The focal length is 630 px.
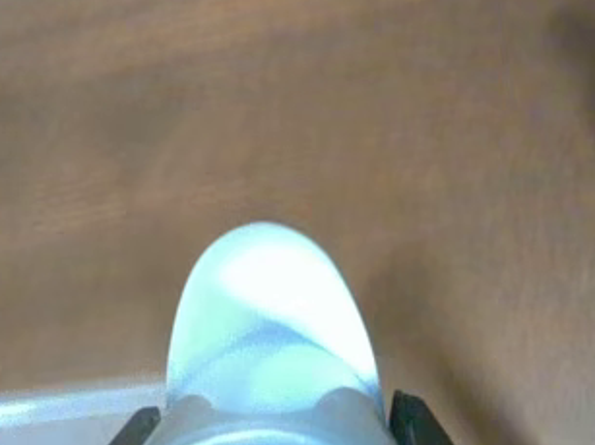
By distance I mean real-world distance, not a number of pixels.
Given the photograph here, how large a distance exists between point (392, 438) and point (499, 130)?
30.2 cm

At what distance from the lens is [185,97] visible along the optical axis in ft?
1.265

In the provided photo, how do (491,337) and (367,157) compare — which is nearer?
(491,337)

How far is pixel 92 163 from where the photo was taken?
0.387 metres

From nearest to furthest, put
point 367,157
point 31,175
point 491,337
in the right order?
point 491,337 → point 367,157 → point 31,175

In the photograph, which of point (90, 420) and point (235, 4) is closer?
point (90, 420)

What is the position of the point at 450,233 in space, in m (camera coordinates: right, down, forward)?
(0.083, 0.006, 0.353)

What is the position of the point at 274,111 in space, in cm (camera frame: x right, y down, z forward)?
(-1.5, -6.7, 37.6)

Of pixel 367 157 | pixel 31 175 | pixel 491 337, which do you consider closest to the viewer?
pixel 491 337

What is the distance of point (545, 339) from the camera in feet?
1.111

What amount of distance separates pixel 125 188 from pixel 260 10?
0.457 ft

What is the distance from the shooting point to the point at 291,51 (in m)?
0.381

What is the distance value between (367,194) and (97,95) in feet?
0.600

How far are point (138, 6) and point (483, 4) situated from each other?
0.214m

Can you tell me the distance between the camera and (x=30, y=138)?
39.5 cm

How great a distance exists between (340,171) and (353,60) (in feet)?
0.222

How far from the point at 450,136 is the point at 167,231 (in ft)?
0.566

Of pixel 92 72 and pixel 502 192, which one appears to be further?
pixel 92 72

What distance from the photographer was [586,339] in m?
0.336

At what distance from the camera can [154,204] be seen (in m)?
0.377

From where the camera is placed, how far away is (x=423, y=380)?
1.126 ft

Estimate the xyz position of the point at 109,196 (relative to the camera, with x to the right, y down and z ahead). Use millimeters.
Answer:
(-117, -16, 382)

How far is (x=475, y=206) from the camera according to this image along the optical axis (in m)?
0.353
